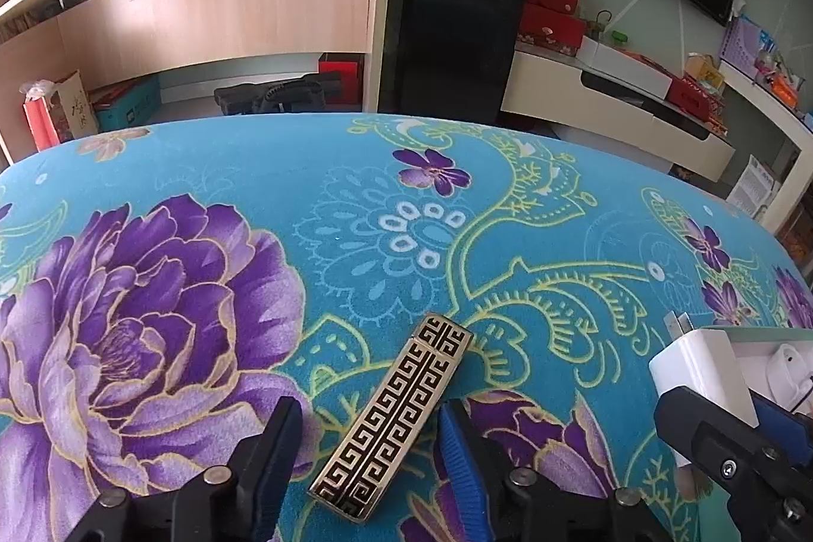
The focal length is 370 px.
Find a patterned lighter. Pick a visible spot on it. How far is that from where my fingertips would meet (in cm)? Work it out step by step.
Where the fingertips would meet: pixel (366, 405), depth ≈ 13.1 cm
Patterned lighter: pixel (365, 461), depth ≈ 10.5 cm
Forward = object depth − fingertip depth = 10.5 − 13.1 = -2.6 cm
Right of the fingertips ≈ 0.0 cm
Down from the fingertips ≈ 1.1 cm
Straight-line distance = √(forward² + right² + down²) = √((-2.6)² + 0.0² + 1.1²) = 2.8 cm
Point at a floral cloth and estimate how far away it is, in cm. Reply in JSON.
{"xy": [113, 318], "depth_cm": 14.0}
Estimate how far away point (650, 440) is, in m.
0.12
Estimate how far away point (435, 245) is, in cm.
17.2
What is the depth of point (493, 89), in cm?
94.8
